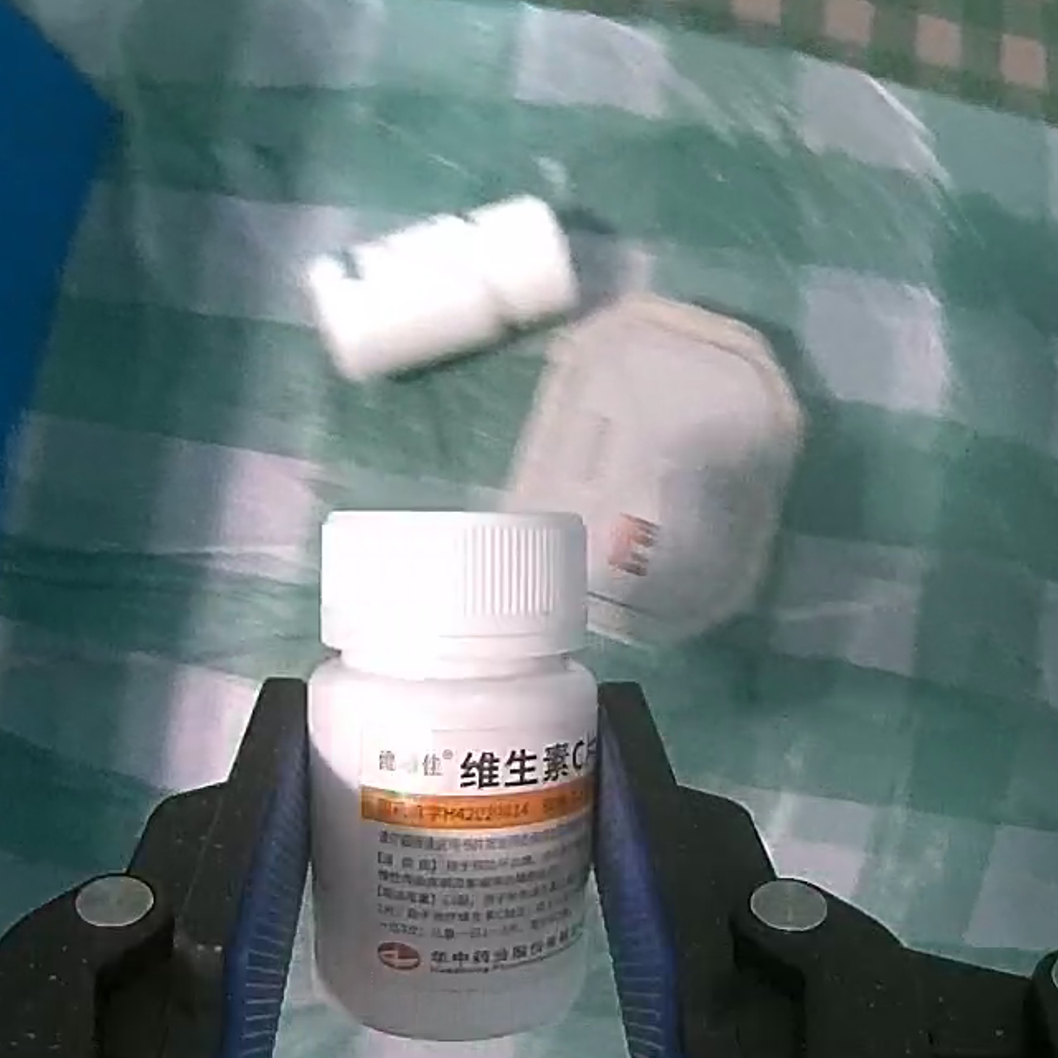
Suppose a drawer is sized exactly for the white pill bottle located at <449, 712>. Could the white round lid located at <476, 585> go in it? yes
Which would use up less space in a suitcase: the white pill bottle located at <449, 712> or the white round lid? the white round lid
